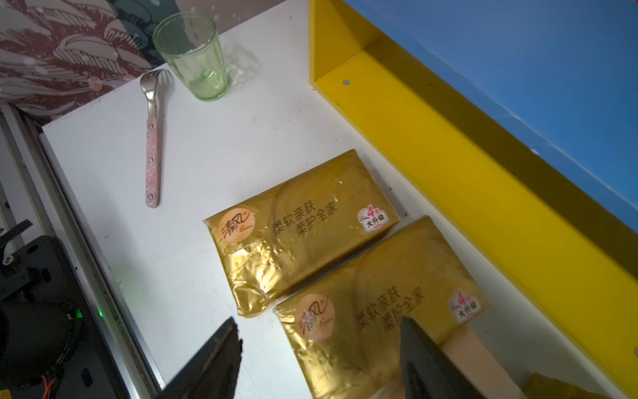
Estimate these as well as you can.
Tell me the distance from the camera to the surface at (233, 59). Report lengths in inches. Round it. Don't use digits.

fourteen inches

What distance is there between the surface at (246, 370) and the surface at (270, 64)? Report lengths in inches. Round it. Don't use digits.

fifteen inches

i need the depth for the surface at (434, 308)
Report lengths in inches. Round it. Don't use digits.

seven inches

